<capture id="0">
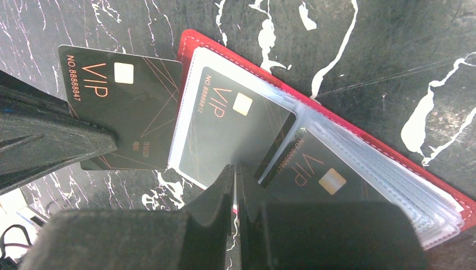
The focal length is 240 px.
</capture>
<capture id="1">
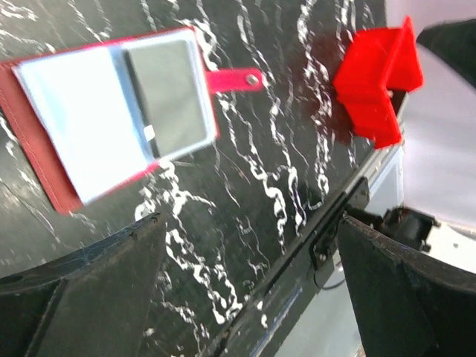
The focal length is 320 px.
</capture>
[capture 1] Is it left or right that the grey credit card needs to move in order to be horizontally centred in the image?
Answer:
Right.
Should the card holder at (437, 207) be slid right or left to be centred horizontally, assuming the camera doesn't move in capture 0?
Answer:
Left.
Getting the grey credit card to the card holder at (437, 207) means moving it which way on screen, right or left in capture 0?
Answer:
Right.
